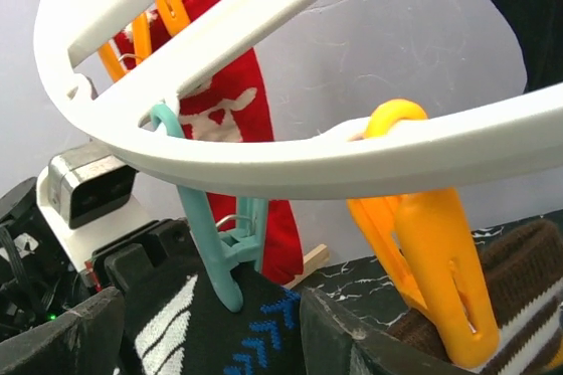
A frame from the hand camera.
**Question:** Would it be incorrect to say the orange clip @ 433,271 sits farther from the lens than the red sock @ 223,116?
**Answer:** yes

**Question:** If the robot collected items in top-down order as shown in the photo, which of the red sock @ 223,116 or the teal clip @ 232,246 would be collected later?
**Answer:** the teal clip

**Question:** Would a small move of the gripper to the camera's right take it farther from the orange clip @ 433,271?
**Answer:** no

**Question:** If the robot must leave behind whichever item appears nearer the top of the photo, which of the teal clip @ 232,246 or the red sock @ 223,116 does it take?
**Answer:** the teal clip

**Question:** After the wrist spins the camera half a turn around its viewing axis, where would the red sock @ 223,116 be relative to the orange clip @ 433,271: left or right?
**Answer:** right

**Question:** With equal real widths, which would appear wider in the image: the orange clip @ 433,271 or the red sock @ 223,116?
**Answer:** the orange clip

